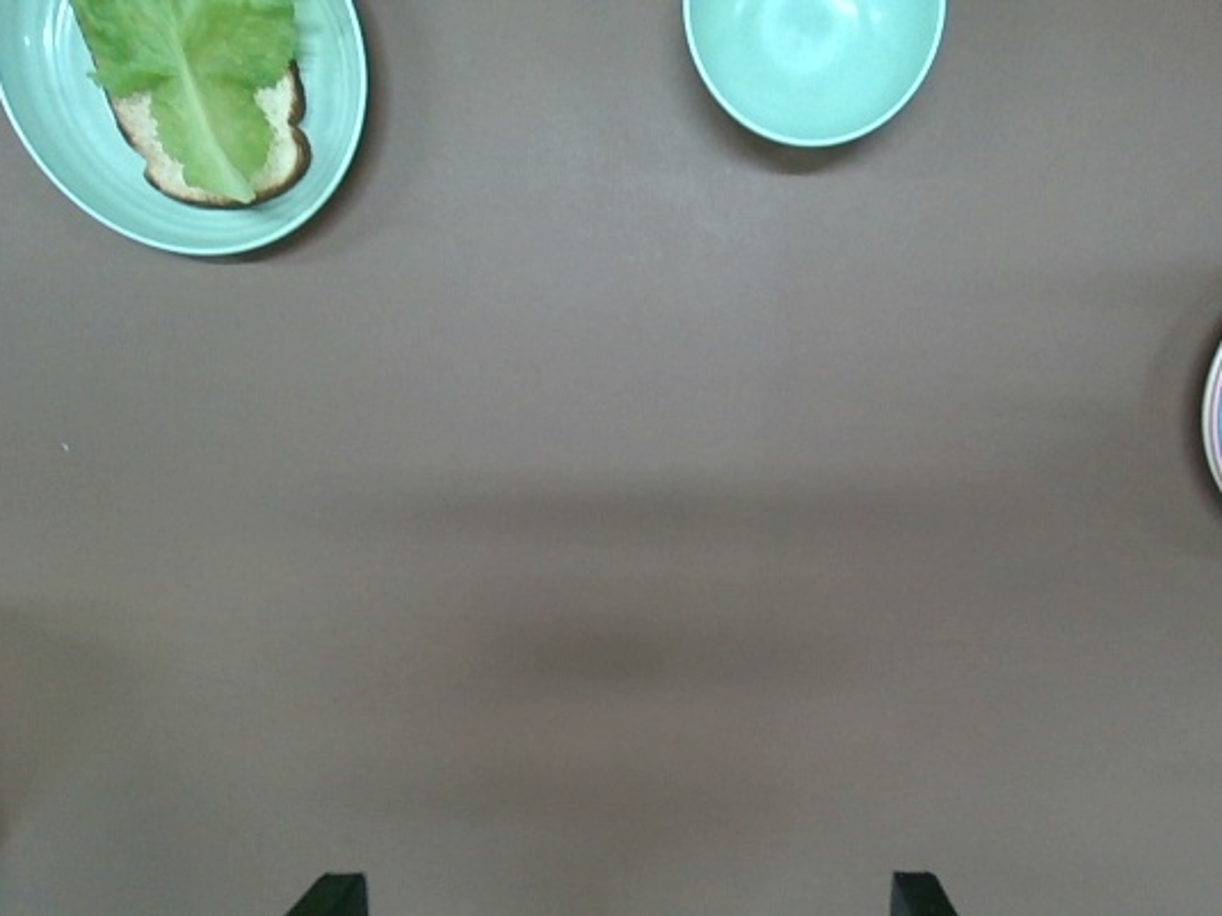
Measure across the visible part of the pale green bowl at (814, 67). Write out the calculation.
Real span ≈ 12.2 cm
Edges: (700, 74), (926, 74)
Span in the image = 926 - 700 = 226 px
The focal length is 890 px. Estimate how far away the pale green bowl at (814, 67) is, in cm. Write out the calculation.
Distance = focal length × real span / span in the image = 890 × 12.2 / 226 = 48.0 cm
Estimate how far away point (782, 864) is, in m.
0.638
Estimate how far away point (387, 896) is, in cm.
64.0
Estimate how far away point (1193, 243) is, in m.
0.532
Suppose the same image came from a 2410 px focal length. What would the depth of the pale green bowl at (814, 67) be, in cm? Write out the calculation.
Distance = focal length × real span / span in the image = 2410 × 12.2 / 226 = 130.1 cm
